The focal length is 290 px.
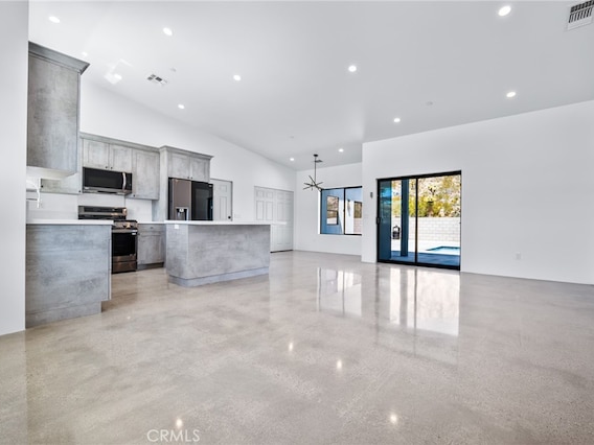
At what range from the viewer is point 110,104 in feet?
20.3

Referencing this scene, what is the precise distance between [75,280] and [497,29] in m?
5.43

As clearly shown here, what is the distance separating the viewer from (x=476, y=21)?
3377 mm

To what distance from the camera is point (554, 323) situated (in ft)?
9.37

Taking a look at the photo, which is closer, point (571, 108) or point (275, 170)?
point (571, 108)

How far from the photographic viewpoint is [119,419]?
4.62 feet

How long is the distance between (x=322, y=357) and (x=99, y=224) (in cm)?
260

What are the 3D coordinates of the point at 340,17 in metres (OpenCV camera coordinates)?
(0.53, -2.49, 3.54)

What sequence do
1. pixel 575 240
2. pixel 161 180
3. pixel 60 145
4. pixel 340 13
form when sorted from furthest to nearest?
pixel 161 180, pixel 575 240, pixel 340 13, pixel 60 145

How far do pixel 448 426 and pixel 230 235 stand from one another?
4037 mm

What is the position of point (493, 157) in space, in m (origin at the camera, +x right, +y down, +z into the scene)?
(3.87, -1.28, 5.69)

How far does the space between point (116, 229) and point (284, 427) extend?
5720mm

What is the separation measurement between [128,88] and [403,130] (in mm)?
5913

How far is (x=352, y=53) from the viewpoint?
13.7ft

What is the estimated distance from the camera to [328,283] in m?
4.68

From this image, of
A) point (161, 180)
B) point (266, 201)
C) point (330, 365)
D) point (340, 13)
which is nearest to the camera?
point (330, 365)

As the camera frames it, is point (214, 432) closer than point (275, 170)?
Yes

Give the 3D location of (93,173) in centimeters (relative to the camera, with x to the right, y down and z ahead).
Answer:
(-391, -94, 572)

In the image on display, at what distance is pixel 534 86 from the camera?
4516mm

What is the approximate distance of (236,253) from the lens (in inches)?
197

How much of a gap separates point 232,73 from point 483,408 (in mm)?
5404

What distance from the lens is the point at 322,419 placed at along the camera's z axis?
4.62 feet

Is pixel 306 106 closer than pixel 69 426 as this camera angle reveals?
No
